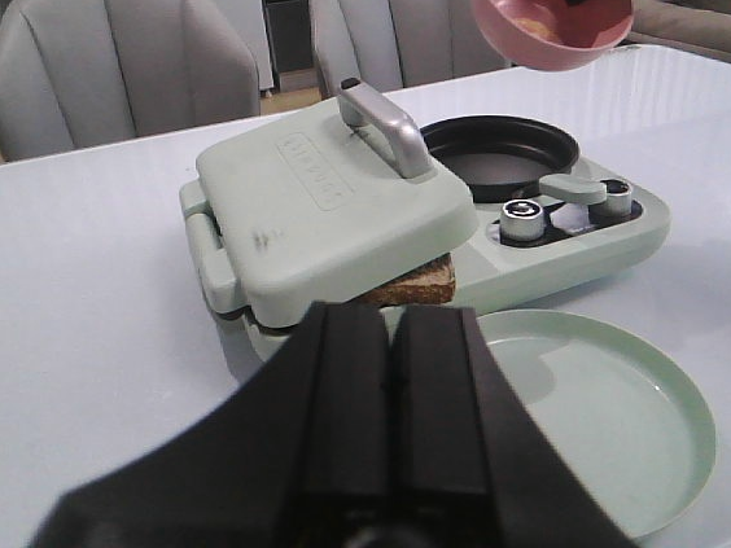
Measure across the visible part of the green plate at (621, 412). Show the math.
Actual span ≈ 15.5 cm
Edges: (546, 311), (690, 503)
Apparent span = √((690 - 546)² + (503 - 311)²) = 240 px
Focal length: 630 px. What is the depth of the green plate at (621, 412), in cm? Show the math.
Distance from the camera = focal length × actual span / apparent span = 630 × 15.5 / 240 = 40.7 cm
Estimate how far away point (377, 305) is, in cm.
42.1
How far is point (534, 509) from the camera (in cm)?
6.6
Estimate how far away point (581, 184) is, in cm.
47.4
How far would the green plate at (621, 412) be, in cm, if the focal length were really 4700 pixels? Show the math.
Distance from the camera = focal length × actual span / apparent span = 4700 × 15.5 / 240 = 303.5 cm
